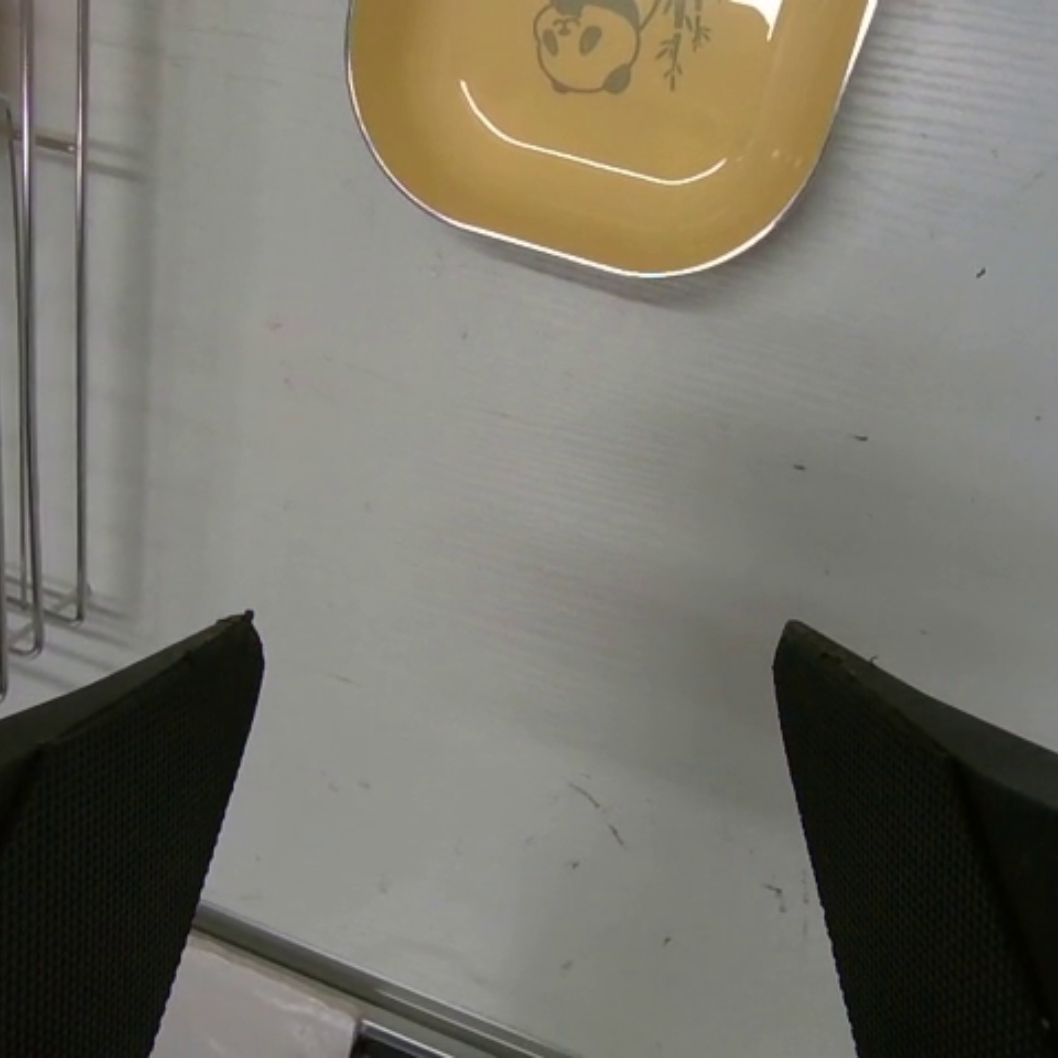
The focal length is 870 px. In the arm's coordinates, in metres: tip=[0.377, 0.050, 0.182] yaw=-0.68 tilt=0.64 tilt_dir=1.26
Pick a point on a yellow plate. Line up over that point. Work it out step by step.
Yellow plate: at (631, 137)
Spot straight below the gripper: (662, 455)
Gap right in the image ≈ -0.013 m
Gap up in the image ≈ 0.103 m
Image right, in the arm's axes = (cos(yaw), sin(yaw)) = (cos(-0.68), sin(-0.68)) = (0.778, -0.629)
Image up, in the arm's axes = (-sin(yaw), cos(yaw)) = (0.629, 0.778)
Move = gap right * image right + gap up * image up = -0.013 * (0.778, -0.629) + 0.103 * (0.629, 0.778) = (0.055, 0.088) m
Target = tip + move = (0.377, 0.050) + (0.055, 0.088) = (0.432, 0.138) m
Distance to move = sqrt(0.055^2 + 0.088^2) = 0.104 m
Lined up to begin with (within 0.02 m)? 0.104 >= 0.02, so no
